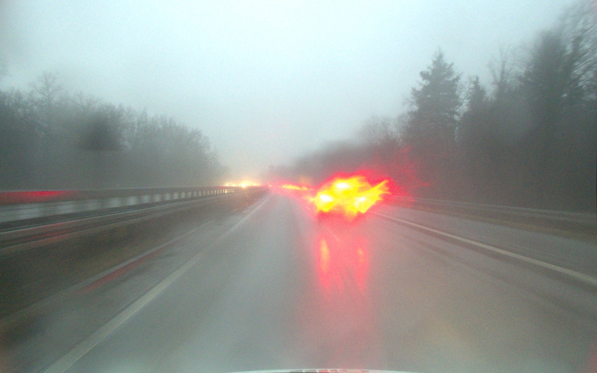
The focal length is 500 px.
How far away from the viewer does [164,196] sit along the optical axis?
54.9ft

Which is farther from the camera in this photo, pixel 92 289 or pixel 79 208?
pixel 79 208

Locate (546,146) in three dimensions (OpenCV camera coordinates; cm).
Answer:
(2320, -340, 4793)

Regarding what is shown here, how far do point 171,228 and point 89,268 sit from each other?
6887 mm

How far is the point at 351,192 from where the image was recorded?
1803 cm

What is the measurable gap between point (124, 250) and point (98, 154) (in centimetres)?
213

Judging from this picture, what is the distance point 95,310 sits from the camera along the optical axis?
620 centimetres

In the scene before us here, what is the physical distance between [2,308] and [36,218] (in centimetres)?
359

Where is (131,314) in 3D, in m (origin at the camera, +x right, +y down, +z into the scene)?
(-2.08, 1.52, 6.10)

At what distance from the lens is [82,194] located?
369 inches

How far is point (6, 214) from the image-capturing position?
7.31 m

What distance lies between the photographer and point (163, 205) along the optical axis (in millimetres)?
16852

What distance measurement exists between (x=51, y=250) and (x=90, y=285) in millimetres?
2006

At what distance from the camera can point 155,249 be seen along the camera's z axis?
11401mm

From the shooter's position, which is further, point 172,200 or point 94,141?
point 172,200

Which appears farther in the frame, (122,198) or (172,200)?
(172,200)

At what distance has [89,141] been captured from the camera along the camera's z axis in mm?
10897

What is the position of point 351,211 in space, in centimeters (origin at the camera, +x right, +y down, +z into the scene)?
(173, 95, 1803)

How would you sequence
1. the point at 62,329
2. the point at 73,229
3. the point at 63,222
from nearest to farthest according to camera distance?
the point at 62,329, the point at 73,229, the point at 63,222

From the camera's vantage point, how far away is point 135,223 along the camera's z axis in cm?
1224

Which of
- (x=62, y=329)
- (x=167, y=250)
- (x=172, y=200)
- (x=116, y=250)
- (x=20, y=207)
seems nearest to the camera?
(x=62, y=329)

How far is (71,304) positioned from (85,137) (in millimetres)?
5457

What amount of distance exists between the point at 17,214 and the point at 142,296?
2355mm
